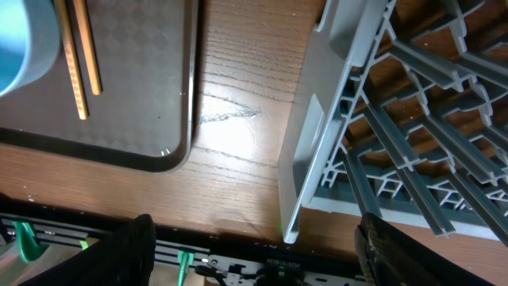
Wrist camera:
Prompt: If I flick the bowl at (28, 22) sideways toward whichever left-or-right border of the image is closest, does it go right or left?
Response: left

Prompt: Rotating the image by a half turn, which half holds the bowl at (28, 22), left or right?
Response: right

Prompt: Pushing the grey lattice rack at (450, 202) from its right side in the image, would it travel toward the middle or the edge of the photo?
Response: the middle

